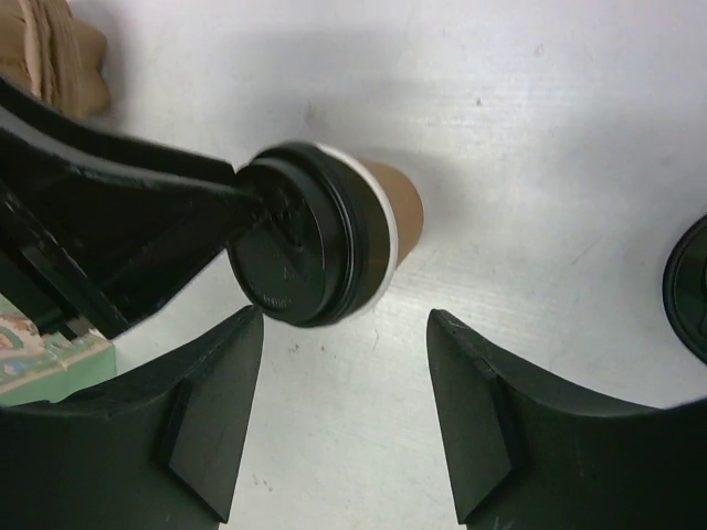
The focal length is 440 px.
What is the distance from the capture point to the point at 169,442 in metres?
0.075

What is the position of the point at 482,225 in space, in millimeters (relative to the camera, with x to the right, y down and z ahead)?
(78, -23, 260)

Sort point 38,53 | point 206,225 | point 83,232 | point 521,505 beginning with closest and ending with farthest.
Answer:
point 521,505
point 83,232
point 206,225
point 38,53

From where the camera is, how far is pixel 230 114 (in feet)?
1.053

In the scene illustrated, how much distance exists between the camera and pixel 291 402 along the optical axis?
360 mm

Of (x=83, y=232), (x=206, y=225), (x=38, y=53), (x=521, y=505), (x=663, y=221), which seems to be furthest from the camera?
(x=38, y=53)

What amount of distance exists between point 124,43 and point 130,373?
358 mm

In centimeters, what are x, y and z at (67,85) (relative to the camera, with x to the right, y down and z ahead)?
(-20.7, -13.0, 31.4)

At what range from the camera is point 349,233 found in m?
0.182

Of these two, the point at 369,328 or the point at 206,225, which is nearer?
the point at 206,225

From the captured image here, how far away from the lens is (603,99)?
219 mm

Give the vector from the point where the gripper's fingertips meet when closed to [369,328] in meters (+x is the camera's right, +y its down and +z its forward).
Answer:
(0.016, 0.028, 0.161)

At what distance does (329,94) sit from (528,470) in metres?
0.262

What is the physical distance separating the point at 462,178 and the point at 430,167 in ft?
0.068

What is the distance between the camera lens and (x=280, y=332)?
348 millimetres

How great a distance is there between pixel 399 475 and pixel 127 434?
0.308m

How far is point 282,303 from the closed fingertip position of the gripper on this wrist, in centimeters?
6.8

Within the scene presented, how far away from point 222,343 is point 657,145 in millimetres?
227

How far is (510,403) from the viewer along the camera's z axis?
75 mm

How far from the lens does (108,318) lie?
162 mm

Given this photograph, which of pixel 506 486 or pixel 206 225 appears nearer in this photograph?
pixel 506 486

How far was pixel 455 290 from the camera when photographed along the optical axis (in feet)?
0.907

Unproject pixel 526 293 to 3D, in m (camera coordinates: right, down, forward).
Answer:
(0.104, 0.018, 0.258)

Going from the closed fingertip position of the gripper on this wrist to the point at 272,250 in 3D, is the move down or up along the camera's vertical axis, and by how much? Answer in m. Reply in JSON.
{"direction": "up", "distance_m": 0.025}

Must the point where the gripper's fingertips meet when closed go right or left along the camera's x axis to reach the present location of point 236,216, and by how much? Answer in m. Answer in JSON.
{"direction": "left", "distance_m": 0.048}

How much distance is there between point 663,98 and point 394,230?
14.8cm
